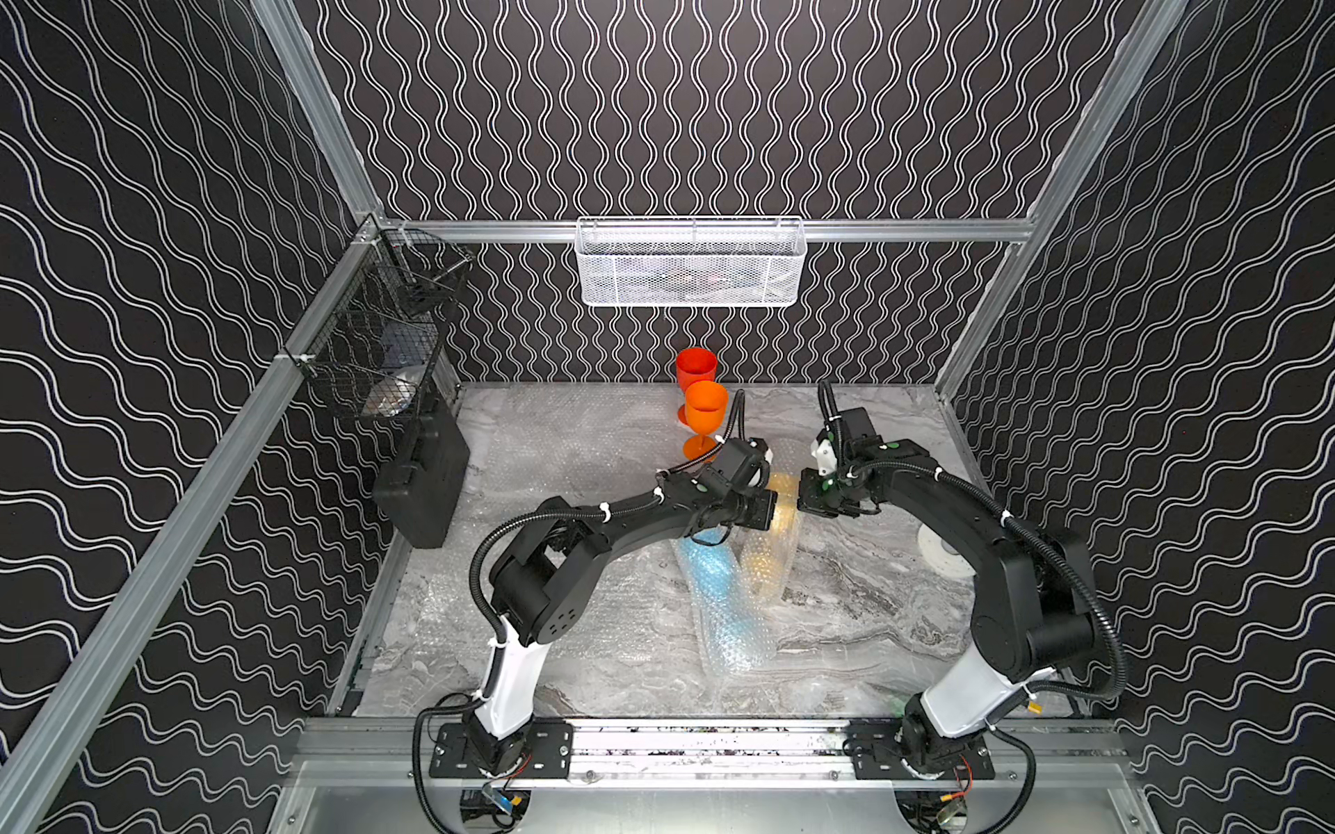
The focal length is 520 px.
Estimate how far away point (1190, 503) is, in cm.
65.3
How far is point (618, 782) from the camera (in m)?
0.75
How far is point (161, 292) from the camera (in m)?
0.55
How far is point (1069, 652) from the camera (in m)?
0.48
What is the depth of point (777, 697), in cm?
81.1
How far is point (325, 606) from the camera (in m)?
0.82
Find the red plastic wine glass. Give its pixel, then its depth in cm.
(697, 363), 108.4 cm
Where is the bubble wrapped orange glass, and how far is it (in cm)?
(646, 625), 87.8 cm
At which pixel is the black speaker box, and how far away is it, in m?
(419, 491), 0.830 m
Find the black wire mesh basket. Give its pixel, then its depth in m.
(374, 349), 0.955 m
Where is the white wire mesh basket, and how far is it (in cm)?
(667, 256), 61.0 cm
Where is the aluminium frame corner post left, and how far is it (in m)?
(345, 154), 0.830 m
